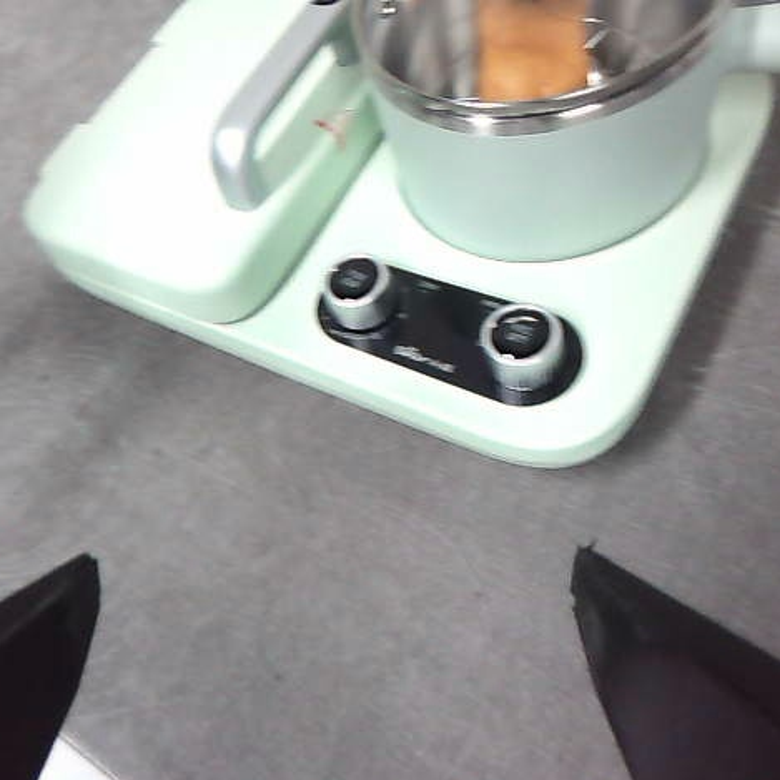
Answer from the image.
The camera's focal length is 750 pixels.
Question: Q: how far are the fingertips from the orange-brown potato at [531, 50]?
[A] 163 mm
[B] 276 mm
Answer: [B]

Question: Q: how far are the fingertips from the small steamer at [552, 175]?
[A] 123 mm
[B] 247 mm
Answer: [B]

